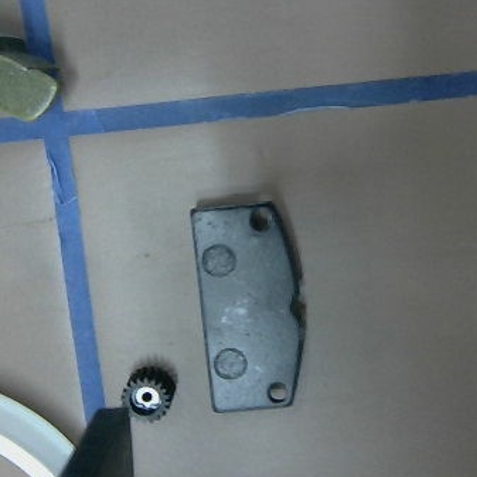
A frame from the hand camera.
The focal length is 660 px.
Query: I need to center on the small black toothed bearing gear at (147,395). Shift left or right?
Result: Left
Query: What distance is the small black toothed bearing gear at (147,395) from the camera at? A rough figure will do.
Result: Approx. 28 centimetres
